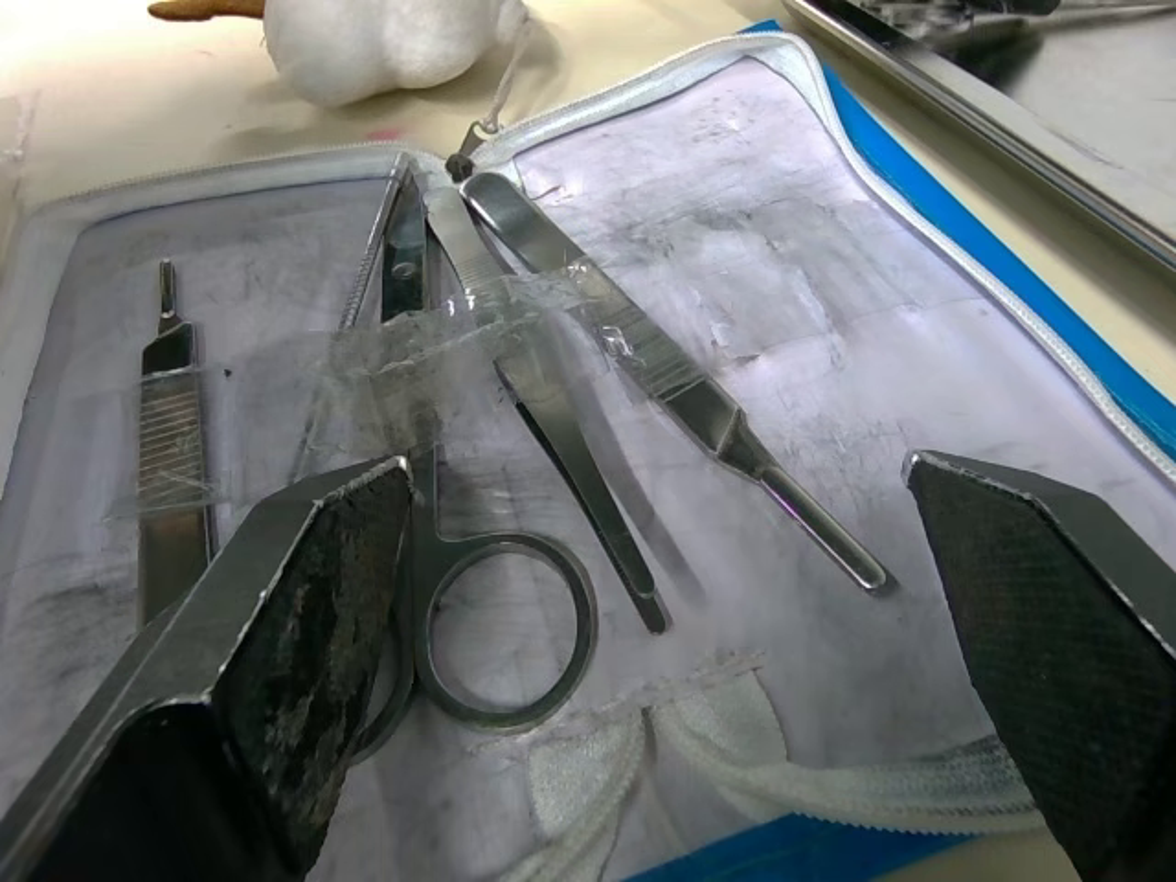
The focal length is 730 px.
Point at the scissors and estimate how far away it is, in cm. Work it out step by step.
Location: (434, 559)
Endpoints: (395, 595), (595, 633)
Apparent size = sqrt((595 - 395)^2 + (633 - 595)^2) = 204 px
Real size ≈ 2.7 cm
Depth = focal length * real size / apparent size = 730 * 2.7 / 204 = 9.7 cm
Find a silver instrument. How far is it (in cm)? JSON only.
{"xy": [712, 418], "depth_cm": 11.0}
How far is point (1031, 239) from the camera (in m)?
0.136
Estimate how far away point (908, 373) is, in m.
0.113
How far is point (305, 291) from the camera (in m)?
0.139
